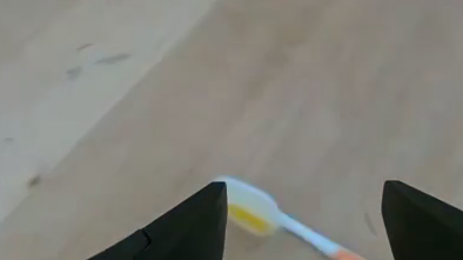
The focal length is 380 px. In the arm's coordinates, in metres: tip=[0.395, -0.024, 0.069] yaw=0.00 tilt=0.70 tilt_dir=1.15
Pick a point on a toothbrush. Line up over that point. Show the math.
Toothbrush: at (255, 212)
Going straight down, the gripper lands at: (238, 210)
Gap right in the picture ≈ 0.009 m
Gap up in the picture ≈ -0.001 m
Picture right, in the arm's axes = (cos(yaw), sin(yaw)) = (cos(0.00), sin(0.00)) = (1.000, 0.000)
Picture up, in the arm's axes = (-sin(yaw), cos(yaw)) = (0.000, 1.000)
Move = gap right · picture right + gap up · picture up = 0.009 · (1.000, 0.000) + (-0.001) · (0.000, 1.000) = (0.009, -0.001) m
Target = tip + move = (0.395, -0.024) + (0.009, -0.001) = (0.404, -0.025) m
Length of the move = √(0.009² + (-0.001)²) = 0.009 m
Lined up already (within 0.02 m)? 0.009 < 0.02, so yes
